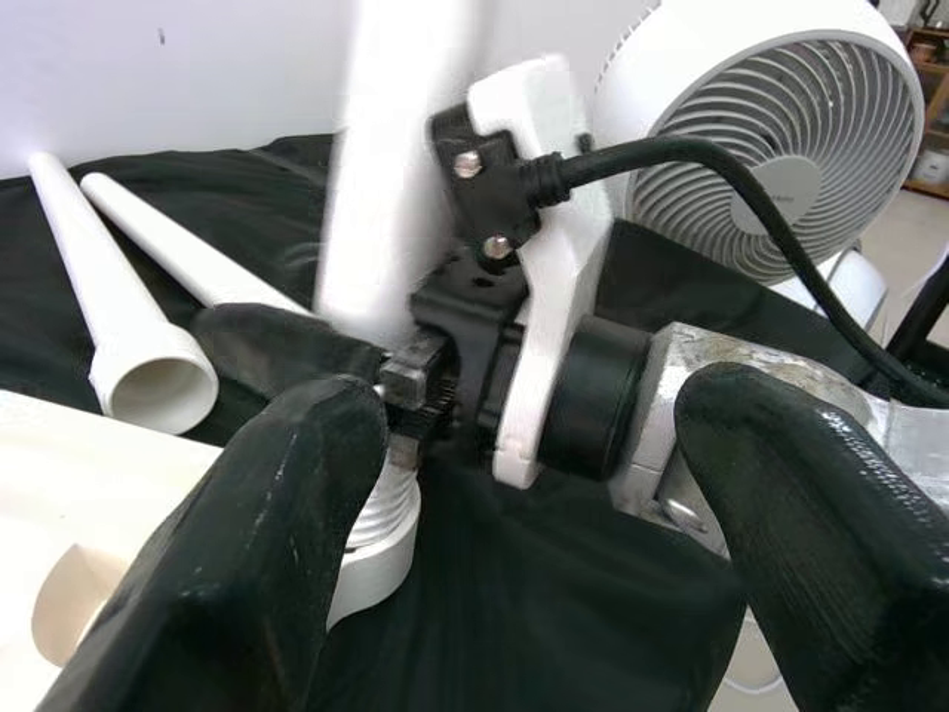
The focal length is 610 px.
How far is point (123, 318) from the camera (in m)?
0.31
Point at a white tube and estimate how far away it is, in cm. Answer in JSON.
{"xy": [205, 273], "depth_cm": 39.1}
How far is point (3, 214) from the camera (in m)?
0.48
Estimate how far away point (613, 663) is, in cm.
24.2
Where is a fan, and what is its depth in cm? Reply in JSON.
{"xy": [802, 85], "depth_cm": 44.1}
